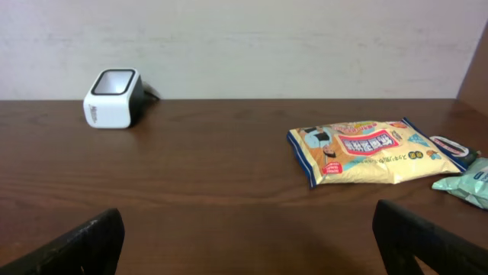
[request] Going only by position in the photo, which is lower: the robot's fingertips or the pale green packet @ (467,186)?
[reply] The robot's fingertips
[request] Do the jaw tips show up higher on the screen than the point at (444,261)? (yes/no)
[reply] Yes
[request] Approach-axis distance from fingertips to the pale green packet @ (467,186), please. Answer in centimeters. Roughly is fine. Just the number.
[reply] 19
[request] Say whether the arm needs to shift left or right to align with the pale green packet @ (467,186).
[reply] right
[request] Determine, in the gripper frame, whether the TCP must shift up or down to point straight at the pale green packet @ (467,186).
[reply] down
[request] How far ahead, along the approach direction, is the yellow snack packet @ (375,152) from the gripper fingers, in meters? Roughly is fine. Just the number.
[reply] 0.25
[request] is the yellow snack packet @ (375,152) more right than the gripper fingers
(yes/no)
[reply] Yes
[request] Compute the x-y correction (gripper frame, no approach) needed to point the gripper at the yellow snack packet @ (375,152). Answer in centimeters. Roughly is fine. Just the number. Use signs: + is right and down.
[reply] (20, 10)
